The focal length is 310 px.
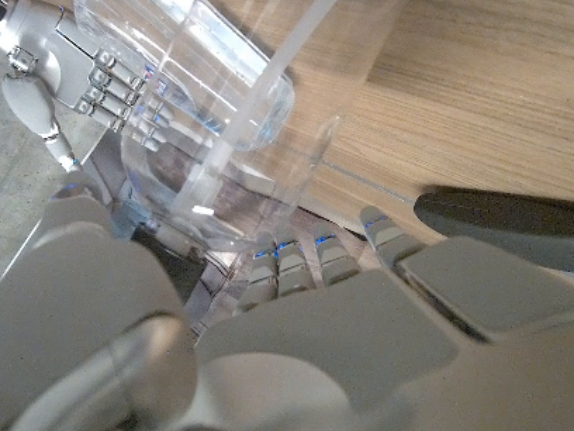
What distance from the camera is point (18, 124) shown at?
67.6cm

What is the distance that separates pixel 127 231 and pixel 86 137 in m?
0.35

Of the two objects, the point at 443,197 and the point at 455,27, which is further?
the point at 443,197

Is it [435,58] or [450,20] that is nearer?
[450,20]

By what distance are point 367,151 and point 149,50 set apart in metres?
0.24

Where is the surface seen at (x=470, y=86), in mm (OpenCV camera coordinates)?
(108, -72, 212)

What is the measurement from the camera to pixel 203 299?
719 millimetres

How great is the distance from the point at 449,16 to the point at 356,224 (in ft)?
1.74

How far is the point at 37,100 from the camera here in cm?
32.0

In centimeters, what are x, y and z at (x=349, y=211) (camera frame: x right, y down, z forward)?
(11.7, -0.6, 65.1)

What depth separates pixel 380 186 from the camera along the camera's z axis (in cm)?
44.2

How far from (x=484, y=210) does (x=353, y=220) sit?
37.8 centimetres

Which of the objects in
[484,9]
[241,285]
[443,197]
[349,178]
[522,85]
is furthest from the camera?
[241,285]

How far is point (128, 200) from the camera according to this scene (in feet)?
2.49

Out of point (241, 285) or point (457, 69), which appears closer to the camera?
point (457, 69)

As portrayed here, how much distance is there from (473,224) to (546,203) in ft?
0.16

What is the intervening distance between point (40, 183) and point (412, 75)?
3.176 feet

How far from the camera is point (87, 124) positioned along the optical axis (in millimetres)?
826

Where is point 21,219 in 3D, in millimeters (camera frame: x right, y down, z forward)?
(-759, 9, 779)

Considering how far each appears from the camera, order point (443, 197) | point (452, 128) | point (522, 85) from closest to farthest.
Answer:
point (522, 85) < point (452, 128) < point (443, 197)

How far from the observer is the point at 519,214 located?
0.948ft

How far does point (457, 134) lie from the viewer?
0.854 feet

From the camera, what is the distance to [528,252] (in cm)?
30.4
